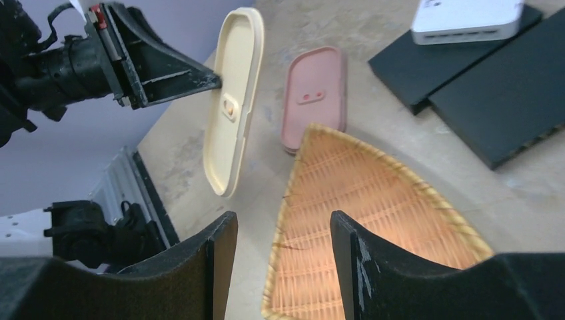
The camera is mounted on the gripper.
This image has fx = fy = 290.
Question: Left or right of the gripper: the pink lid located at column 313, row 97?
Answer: right

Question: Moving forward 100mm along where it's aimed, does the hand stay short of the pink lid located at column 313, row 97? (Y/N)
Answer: Y

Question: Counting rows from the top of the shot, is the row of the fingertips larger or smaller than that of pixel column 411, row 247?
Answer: smaller

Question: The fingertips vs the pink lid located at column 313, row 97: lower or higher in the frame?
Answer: lower

